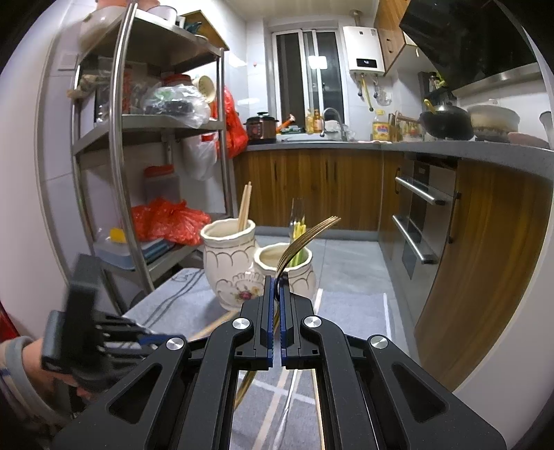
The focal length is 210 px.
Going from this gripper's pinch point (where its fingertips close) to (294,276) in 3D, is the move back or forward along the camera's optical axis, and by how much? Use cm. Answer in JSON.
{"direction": "forward", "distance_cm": 14.0}

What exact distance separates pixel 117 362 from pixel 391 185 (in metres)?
1.445

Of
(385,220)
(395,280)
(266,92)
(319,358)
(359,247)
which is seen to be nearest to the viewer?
(319,358)

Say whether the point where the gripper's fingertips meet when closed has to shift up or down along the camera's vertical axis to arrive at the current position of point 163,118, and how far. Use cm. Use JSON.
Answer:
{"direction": "up", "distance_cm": 36.5}

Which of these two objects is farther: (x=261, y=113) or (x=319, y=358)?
(x=261, y=113)

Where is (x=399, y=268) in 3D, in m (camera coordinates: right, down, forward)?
(0.645, 0.205, 0.981)

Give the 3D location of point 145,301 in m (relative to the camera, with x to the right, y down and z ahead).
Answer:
(-0.256, 0.140, 0.339)

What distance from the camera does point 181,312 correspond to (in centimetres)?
32.0

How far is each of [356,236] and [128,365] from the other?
5.716ft

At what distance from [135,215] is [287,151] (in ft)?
4.035

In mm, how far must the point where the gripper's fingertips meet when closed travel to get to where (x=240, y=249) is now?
169

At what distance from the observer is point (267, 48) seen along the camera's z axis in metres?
1.673

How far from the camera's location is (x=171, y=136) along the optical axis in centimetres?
94.1

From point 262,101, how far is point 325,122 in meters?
0.668

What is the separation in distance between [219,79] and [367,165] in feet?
3.891

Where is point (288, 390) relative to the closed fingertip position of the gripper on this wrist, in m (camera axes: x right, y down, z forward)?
(0.011, 0.146, 0.061)

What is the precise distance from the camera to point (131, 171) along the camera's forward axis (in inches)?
30.25

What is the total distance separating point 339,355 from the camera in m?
0.061

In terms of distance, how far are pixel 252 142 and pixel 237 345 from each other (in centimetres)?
182.1

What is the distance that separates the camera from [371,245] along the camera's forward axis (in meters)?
1.592

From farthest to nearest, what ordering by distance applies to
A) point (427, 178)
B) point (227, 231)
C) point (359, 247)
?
point (359, 247), point (427, 178), point (227, 231)

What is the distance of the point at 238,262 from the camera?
28.8 cm

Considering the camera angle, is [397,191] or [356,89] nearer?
[397,191]

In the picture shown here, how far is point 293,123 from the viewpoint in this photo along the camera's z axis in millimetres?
2103

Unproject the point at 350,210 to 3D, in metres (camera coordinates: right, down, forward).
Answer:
(0.576, -0.148, 1.621)

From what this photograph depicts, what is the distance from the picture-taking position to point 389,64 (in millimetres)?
1258

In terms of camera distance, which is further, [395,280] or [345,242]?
[345,242]
